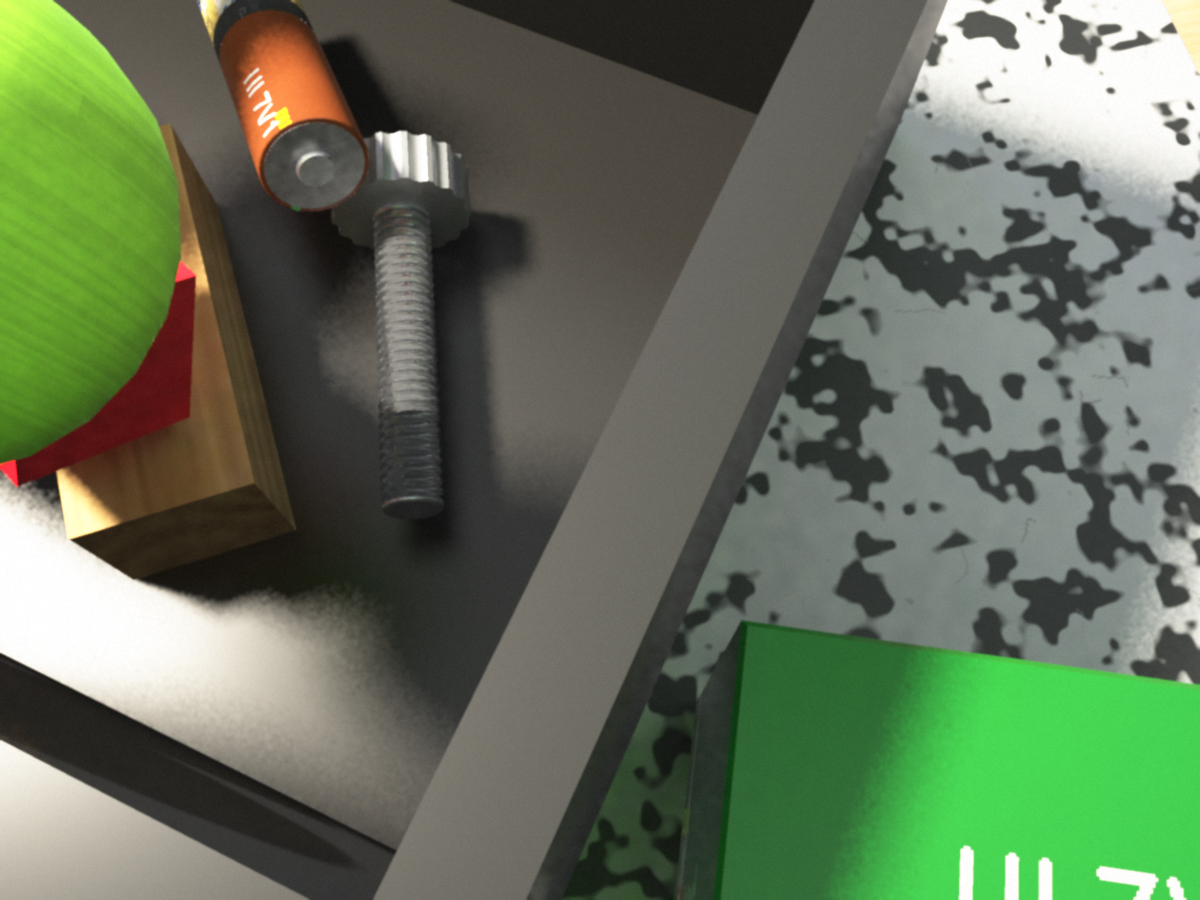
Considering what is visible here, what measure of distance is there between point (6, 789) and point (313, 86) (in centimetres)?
15.3

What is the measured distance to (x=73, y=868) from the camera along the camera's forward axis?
0.093m

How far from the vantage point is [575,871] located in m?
0.206

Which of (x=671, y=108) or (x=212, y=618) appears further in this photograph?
(x=671, y=108)

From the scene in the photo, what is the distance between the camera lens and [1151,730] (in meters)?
0.140

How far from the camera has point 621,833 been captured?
20.8 cm

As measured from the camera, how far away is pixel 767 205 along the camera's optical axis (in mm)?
116

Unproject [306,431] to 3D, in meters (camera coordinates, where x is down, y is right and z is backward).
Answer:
(-0.004, -0.061, -0.233)

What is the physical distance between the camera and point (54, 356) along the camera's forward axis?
0.118 metres

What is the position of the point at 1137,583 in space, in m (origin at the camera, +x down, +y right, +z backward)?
(0.027, 0.108, -0.225)

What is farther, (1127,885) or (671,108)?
(671,108)

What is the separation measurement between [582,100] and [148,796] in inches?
7.74

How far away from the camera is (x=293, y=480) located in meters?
0.229

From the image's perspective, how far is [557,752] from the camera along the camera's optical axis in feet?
0.317

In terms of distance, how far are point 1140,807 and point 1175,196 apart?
0.557 ft

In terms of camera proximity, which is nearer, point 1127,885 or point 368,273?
point 1127,885

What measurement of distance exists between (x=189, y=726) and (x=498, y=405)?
0.087 metres
